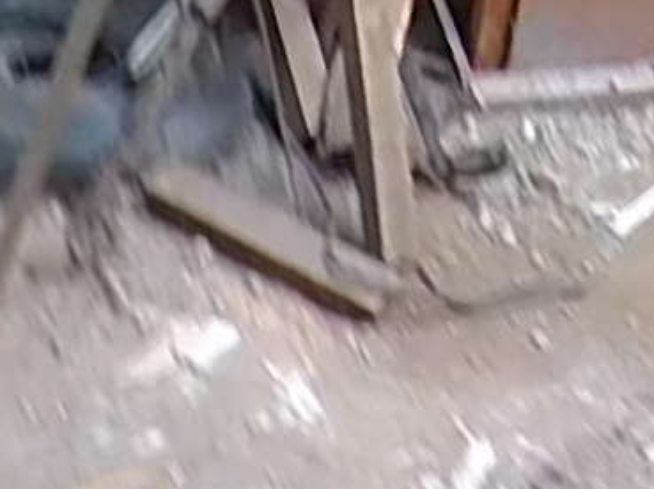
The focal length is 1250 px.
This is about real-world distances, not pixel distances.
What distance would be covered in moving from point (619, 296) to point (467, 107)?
0.322m

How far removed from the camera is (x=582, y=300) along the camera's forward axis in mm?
1340

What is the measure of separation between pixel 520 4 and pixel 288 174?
38.6cm

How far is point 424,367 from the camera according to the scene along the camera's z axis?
1243 mm

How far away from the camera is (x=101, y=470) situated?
1103 millimetres

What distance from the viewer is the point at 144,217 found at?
1388 millimetres

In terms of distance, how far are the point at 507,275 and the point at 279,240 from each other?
254mm

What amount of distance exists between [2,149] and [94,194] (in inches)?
4.52

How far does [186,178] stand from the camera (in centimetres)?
142.4

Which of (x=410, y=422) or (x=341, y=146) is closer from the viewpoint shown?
(x=410, y=422)

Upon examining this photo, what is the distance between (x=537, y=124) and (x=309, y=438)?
63.1 cm

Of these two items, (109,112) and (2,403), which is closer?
(2,403)

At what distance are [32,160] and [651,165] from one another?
76.5 cm

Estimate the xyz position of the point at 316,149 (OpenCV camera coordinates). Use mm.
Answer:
(-13, -114, 1513)

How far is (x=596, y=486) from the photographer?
114.3 cm

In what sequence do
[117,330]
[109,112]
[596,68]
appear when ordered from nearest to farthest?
[117,330]
[109,112]
[596,68]

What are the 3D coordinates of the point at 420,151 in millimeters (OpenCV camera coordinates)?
(112, -111, 1496)

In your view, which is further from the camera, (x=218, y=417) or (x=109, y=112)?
(x=109, y=112)

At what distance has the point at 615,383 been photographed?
4.114ft

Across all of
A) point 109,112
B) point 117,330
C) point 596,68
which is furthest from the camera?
point 596,68

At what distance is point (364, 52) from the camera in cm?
132.8

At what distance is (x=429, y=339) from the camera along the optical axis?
1.278 meters

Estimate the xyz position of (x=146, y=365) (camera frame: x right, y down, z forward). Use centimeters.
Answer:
(-17.6, 11.8, 121.8)
